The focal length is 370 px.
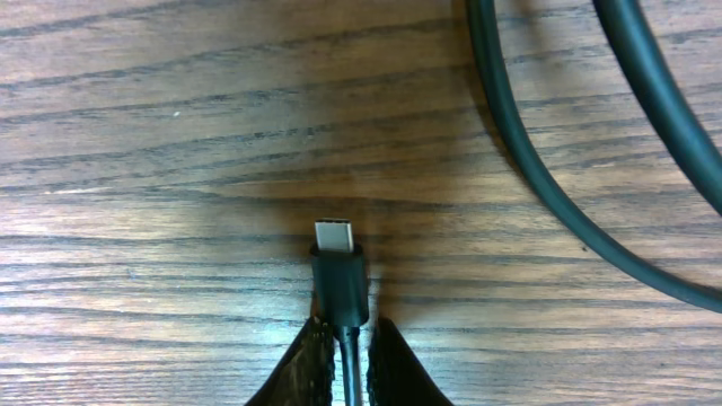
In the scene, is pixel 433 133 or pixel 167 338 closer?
pixel 433 133

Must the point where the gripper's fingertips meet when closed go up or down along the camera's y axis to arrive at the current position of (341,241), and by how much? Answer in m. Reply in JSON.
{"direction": "up", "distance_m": 0.026}

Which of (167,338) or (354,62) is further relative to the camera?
(167,338)

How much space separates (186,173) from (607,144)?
3.55 inches

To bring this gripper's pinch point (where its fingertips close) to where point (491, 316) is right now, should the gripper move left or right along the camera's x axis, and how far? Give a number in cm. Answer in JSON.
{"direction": "right", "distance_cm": 3.5}

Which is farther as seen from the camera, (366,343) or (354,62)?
(366,343)

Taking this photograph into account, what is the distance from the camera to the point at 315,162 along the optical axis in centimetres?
7.9

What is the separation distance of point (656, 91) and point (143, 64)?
0.091 m

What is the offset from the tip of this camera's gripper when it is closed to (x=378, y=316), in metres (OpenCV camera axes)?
(0.006, -0.005, 0.000)

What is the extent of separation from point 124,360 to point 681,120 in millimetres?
139

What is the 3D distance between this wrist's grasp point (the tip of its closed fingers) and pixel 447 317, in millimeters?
24

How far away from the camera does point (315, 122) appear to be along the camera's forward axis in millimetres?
75

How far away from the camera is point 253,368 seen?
0.103 m

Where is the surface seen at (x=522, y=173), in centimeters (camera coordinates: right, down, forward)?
(3.5, -0.6, 7.7)

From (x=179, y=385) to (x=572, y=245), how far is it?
0.114 m

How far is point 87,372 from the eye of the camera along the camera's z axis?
0.105m

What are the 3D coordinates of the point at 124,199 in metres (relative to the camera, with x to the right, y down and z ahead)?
(-0.053, -0.001, 0.082)

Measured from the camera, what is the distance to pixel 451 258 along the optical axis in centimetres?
8.8

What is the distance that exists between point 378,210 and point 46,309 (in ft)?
0.300

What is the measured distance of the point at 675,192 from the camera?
8.0 cm

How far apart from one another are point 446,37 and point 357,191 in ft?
0.116

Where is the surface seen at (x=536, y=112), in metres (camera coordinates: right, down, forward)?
(0.036, -0.018, 0.074)

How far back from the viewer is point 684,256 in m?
0.087

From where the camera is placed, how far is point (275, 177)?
80 mm

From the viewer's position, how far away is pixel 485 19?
6.5 cm
